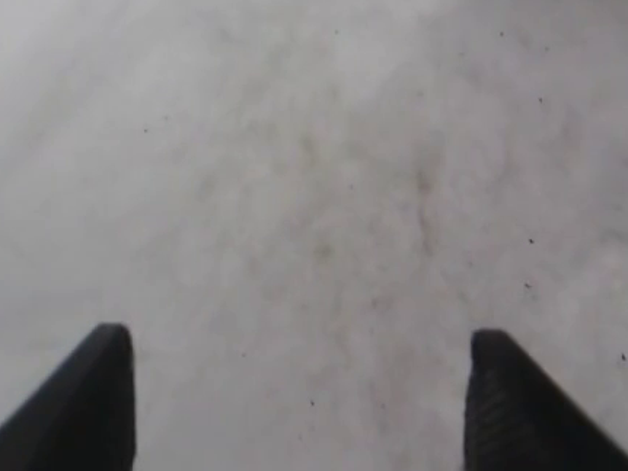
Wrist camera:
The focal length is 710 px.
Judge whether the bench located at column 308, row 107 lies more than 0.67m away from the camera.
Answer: no
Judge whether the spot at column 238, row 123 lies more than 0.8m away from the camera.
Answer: no
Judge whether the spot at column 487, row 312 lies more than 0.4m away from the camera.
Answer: no
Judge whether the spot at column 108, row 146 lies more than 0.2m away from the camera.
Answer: yes
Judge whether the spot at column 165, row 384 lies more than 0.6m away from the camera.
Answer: no
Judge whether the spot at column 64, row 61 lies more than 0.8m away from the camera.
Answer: no
